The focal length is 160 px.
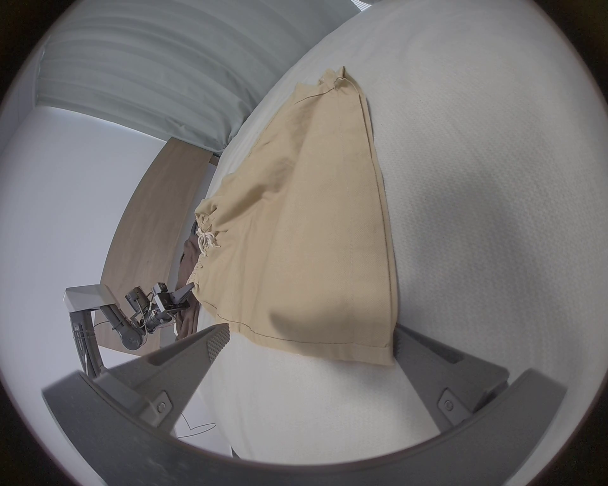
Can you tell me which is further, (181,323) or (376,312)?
(181,323)

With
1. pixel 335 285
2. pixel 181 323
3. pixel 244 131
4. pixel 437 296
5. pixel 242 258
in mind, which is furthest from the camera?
pixel 244 131

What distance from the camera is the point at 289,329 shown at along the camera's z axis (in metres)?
0.111

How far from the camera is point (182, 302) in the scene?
352 mm

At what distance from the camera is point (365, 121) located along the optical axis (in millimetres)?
110

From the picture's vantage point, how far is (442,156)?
67 millimetres

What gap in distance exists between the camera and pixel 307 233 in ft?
0.395

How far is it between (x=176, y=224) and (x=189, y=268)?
666 mm

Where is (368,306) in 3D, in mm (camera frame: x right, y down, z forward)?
(35, 34, 82)

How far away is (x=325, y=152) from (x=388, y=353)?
140 millimetres

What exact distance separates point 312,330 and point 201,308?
404 mm

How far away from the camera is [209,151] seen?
1149 mm

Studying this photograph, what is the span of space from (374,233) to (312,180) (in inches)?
2.52

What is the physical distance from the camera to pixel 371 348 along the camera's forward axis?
2.83 inches

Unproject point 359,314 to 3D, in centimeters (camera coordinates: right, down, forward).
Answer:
(3.1, 3.9, 8.3)

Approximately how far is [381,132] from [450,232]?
0.090 m

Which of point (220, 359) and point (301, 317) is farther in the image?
point (220, 359)

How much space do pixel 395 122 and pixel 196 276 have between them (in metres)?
0.443

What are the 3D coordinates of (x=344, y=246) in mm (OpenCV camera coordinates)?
(25, 2, 99)

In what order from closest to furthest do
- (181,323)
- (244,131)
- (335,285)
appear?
(335,285) → (181,323) → (244,131)

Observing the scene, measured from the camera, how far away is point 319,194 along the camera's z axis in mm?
118

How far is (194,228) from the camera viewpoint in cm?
53.5

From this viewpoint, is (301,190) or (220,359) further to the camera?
(220,359)
